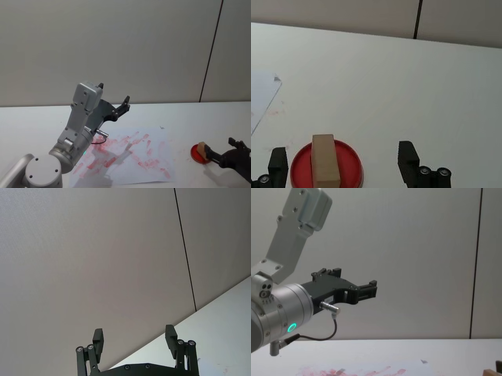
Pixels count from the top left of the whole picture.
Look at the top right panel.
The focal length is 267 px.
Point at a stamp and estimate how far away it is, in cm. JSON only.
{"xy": [325, 166], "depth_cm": 21.4}
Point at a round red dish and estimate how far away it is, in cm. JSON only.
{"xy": [351, 177], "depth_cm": 24.3}
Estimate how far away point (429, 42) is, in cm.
40.2
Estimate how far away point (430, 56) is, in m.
0.38
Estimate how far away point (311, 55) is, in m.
0.39
